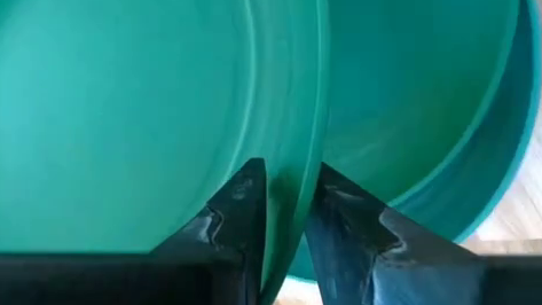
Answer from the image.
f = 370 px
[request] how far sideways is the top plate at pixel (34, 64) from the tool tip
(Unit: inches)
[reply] 5 inches left
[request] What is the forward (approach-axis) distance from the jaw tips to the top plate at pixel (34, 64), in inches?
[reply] about 3 inches
